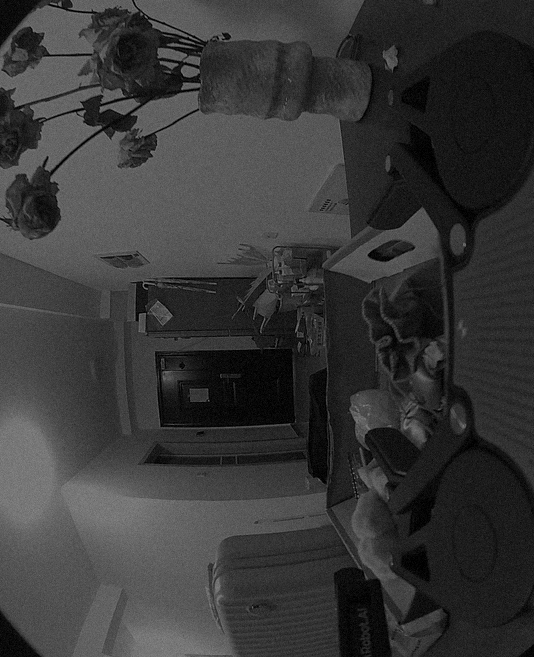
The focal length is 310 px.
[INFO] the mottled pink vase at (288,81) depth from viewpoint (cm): 30.2
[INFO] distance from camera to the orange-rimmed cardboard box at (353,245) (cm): 27.8
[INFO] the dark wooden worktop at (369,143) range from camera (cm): 36.4
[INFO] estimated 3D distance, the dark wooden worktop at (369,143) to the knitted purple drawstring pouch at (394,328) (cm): 31.6
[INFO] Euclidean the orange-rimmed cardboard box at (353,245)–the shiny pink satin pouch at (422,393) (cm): 15.5
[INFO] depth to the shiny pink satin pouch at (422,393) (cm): 18.5
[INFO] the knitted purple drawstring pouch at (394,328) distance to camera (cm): 18.5
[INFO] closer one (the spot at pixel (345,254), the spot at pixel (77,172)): spot at pixel (345,254)
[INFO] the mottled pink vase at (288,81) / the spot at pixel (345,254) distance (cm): 25.1
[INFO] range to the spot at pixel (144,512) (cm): 208.9
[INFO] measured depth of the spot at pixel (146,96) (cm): 26.4
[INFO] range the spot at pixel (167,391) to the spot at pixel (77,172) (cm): 395.4
